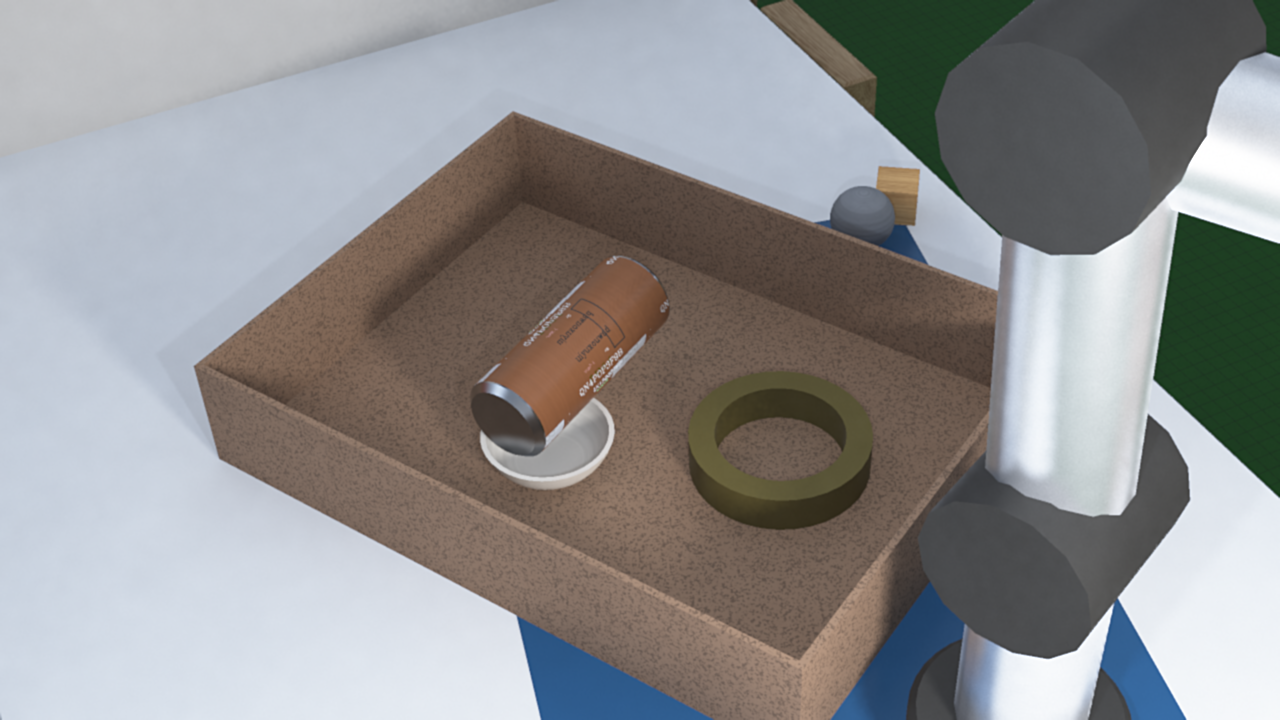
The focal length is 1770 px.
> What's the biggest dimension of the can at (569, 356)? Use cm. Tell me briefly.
Around 14.0 cm, longest side.
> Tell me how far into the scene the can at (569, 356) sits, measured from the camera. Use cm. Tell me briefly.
Around 100.1 cm.
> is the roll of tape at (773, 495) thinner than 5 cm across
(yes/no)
no
